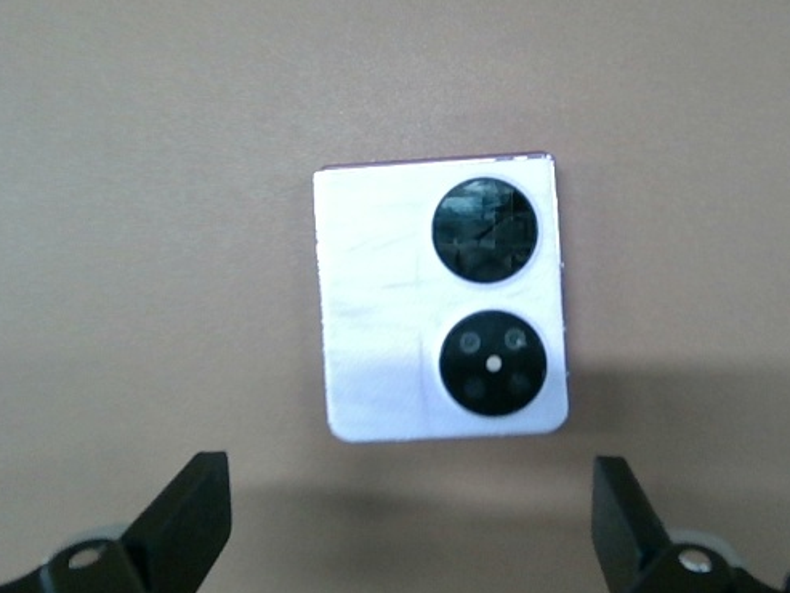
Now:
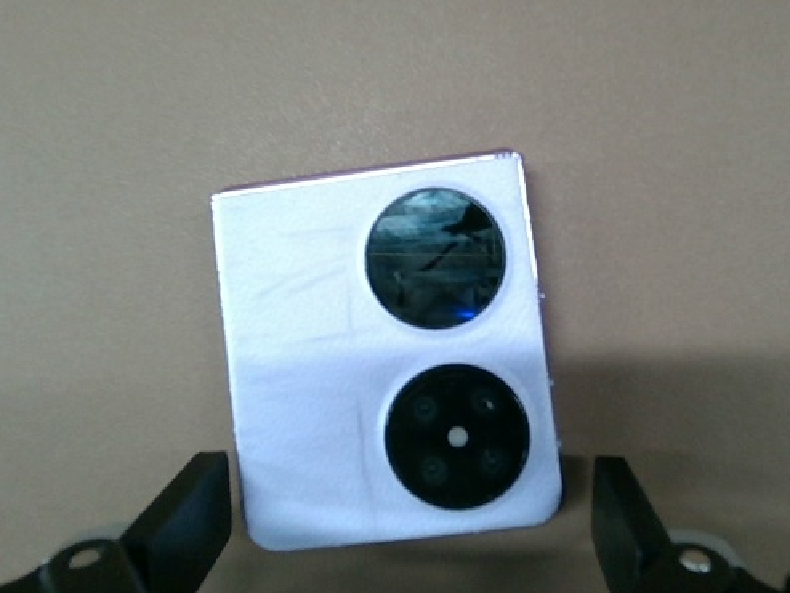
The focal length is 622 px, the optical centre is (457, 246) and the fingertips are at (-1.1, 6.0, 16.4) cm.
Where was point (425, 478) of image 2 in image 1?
[467, 392]
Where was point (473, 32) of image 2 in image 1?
[517, 50]
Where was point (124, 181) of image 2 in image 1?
[236, 155]
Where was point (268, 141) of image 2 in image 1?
[353, 132]
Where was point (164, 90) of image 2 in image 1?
[271, 84]
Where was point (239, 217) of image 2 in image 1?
[336, 189]
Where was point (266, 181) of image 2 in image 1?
[357, 163]
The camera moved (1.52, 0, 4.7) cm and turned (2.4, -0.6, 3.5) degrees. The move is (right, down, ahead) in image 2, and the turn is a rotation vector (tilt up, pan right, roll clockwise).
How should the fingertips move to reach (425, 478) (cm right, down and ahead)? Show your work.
In image 1: (467, 392)
Lens distortion: small
Corrected for the turn = (467, 392) rotated by (-2.4, 0.6, -3.5) degrees = (483, 419)
Shift in y = 419 - 478 = -59 px
Pixels from centre = 419 - 246 = 173 px
Depth = (focal length * move down - pixels from centre * move ahead) / shift = (622 * 0 - 173 * 4.7) / (-59) = (0 - 813.1) / (-59) = -813.1 / (-59) = 13.8 cm
Right of the camera = (x - centre x) * depth / focal length = (425 - 457) * 13.8 / 622 = -0.7 cm
Down from the camera = (y - centre y) * depth / focal length = (478 - 246) * 13.8 / 622 = 5.1 cm
Offset = (right, down, depth) - fingertips = (-0.7, 5.1, 13.8) - (-1.1, 6.0, 16.4) = (0.4, -0.9, -2.6) cm
Between the fingers? maybe
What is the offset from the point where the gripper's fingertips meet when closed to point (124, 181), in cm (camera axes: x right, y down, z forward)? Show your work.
In image 1: (236, 155)
Lens distortion: small
Corrected for the turn = (236, 155) rotated by (-2.4, 0.6, -3.5) degrees = (240, 195)
Shift in x = 240 - 124 = 116 px
Pixels from centre = 240 - 457 = -217 px
Depth = (focal length * move right - pixels from centre * move ahead) / shift = (622 * 1.52 - (-217) * 4.7) / 116 = (945.44 - (-1019.9)) / 116 = 1965.34 / 116 = 16.9 cm
Right of the camera = (x - centre x) * depth / focal length = (124 - 457) * 16.9 / 622 = -9.0 cm
Down from the camera = (y - centre y) * depth / focal length = (181 - 246) * 16.9 / 622 = -1.8 cm
Offset = (right, down, depth) - fingertips = (-9.0, -1.8, 16.9) - (-1.1, 6.0, 16.4) = (-7.9, -7.8, 0.5) cm
Between the fingers? no
